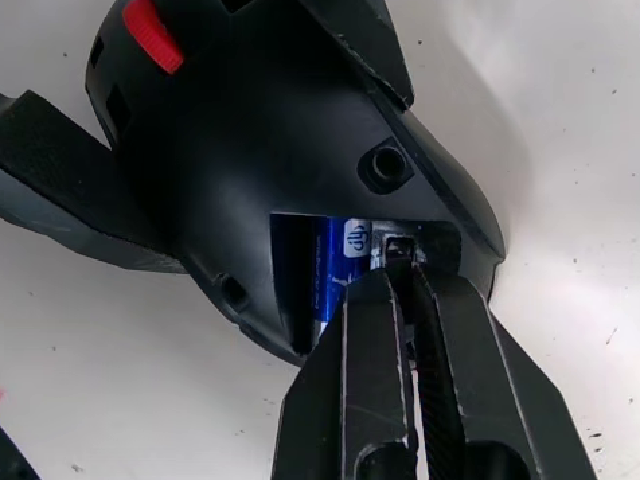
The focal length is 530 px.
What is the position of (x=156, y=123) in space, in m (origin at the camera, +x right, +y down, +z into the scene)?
(-0.033, -0.024, 0.109)

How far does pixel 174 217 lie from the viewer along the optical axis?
112mm

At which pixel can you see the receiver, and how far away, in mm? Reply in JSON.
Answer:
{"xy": [395, 248], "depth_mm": 106}

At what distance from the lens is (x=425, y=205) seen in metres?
0.097

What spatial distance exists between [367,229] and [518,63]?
0.048 meters

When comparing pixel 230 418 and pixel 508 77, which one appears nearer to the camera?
pixel 508 77

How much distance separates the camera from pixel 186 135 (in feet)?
0.350

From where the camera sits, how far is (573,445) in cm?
5.9

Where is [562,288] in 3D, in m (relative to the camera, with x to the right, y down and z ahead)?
(0.055, 0.011, 0.115)

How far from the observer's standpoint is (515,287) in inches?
4.65

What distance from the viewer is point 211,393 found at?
0.144 meters

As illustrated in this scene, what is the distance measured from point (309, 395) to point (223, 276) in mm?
50

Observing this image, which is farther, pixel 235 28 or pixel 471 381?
pixel 235 28

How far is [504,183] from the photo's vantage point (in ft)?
0.377

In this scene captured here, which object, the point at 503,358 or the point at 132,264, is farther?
the point at 132,264

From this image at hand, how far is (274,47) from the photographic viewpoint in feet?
0.330

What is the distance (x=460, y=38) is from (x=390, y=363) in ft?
0.253

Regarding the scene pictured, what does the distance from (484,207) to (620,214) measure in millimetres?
30
